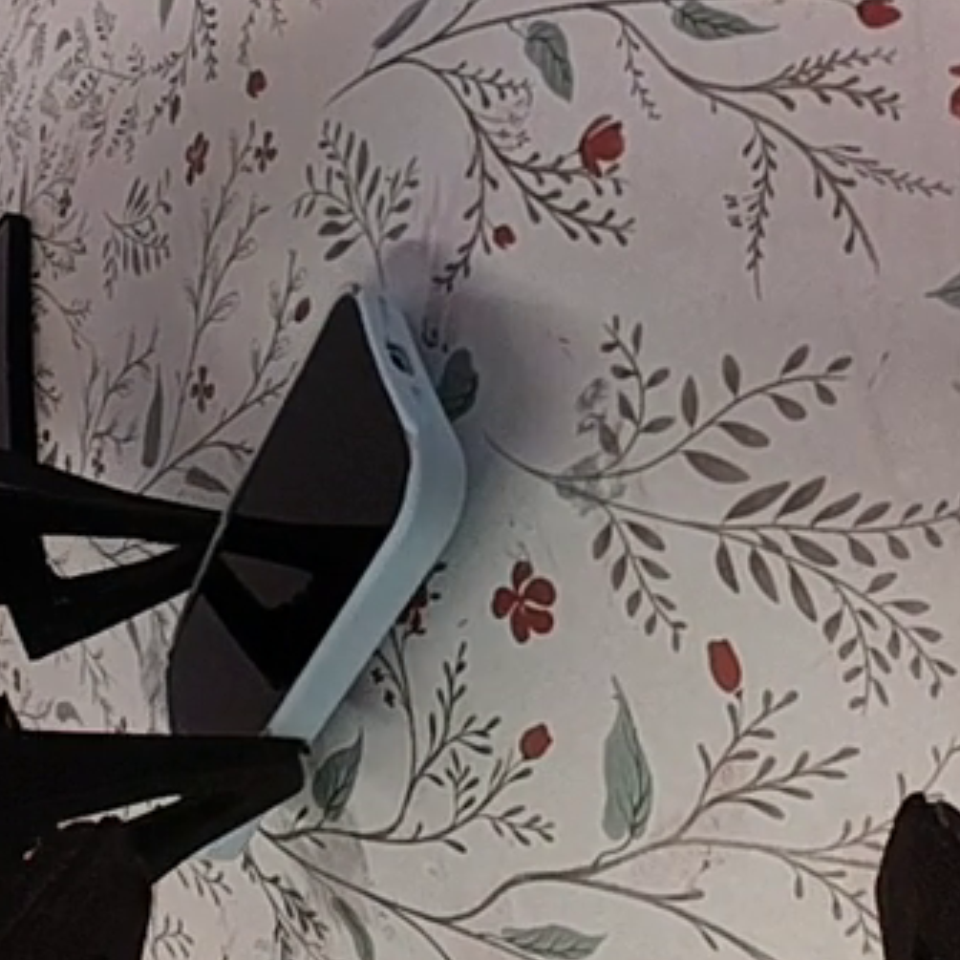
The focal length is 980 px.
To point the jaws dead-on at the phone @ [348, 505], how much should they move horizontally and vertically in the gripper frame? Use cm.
left by 3.1, down by 2.1
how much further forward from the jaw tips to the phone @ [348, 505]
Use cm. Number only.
10.6
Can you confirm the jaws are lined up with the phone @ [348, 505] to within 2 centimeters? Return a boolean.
False
